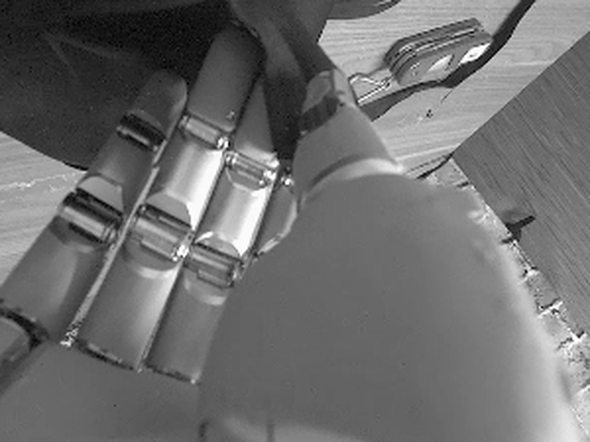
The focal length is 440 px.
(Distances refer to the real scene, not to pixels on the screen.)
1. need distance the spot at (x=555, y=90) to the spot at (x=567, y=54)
Around 0.11 m.
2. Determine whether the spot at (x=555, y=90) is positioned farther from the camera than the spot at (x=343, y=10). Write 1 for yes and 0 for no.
1
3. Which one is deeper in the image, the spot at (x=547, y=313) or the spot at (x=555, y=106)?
The spot at (x=555, y=106).
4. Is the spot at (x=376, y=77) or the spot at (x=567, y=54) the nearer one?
The spot at (x=376, y=77).
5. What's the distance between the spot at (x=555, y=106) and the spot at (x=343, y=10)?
Around 1.76 m.
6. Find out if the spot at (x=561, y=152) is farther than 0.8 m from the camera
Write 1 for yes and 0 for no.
1
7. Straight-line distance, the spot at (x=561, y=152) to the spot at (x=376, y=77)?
Around 1.64 m.
